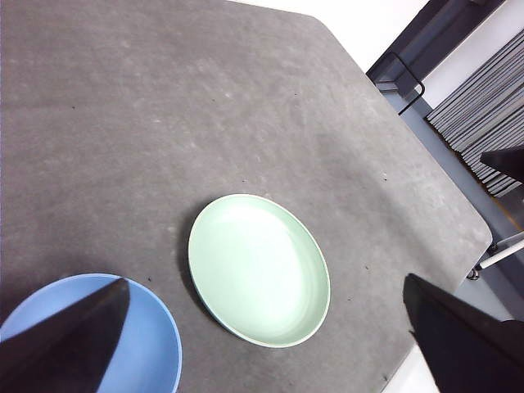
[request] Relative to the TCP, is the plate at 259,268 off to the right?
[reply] no
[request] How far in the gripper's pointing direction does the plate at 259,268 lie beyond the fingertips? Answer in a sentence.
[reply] Counting only the direction the gripper points, the plate at 259,268 is ahead of the jaw tips by 30.3 cm.
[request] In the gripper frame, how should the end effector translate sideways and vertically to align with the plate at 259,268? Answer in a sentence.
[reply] The sideways and vertical offset from the gripper's axis to the plate at 259,268 is 1.1 cm to the left and 17.9 cm down.
